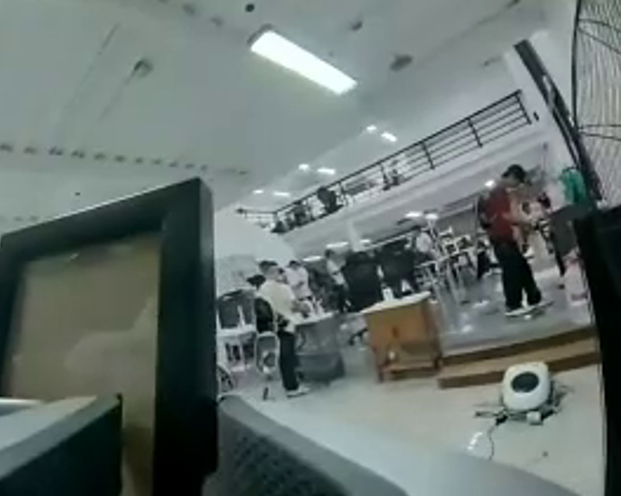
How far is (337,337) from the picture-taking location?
4606 millimetres

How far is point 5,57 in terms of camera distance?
1497 millimetres

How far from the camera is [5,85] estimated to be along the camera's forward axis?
1.71 meters

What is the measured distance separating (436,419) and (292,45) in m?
2.72

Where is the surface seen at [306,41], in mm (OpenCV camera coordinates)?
(59, -1645, 2703)

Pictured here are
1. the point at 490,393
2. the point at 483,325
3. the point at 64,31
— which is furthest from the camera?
the point at 483,325

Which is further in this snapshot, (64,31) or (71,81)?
(71,81)

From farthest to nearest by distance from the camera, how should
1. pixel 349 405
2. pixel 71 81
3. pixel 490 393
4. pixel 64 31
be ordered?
pixel 349 405 > pixel 490 393 > pixel 71 81 > pixel 64 31

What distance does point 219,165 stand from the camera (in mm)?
4581

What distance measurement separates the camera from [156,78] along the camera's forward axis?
2419mm

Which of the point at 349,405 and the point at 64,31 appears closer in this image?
the point at 64,31

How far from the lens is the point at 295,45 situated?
7.000ft

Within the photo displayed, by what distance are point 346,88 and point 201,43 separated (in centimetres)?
129.2

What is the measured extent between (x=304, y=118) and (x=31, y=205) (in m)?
3.71

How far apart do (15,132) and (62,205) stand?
82.54 inches

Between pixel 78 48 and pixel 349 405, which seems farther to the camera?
pixel 349 405

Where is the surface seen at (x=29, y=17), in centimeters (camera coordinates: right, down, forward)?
(-147.3, -135.1, 135.2)

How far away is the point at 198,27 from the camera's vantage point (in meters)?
1.98

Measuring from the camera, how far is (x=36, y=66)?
1710mm

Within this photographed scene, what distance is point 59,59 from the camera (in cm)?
177.0

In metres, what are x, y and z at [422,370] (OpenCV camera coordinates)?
(1.166, 1.213, 3.730)

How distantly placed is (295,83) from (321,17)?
828 mm

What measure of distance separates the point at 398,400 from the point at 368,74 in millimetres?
3076
